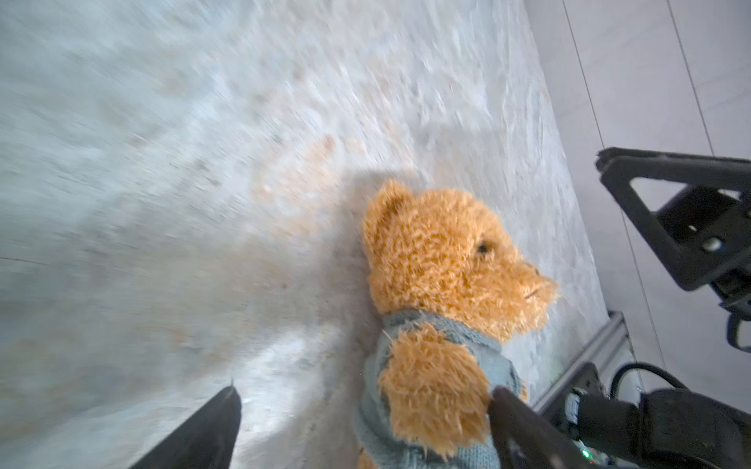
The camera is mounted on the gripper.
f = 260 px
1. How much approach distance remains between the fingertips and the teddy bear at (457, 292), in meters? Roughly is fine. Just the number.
0.08
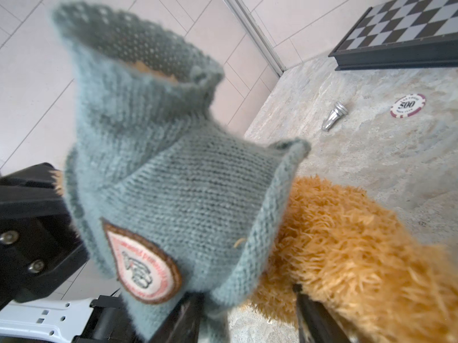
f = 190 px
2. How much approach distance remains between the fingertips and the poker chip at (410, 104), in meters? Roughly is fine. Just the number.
0.24
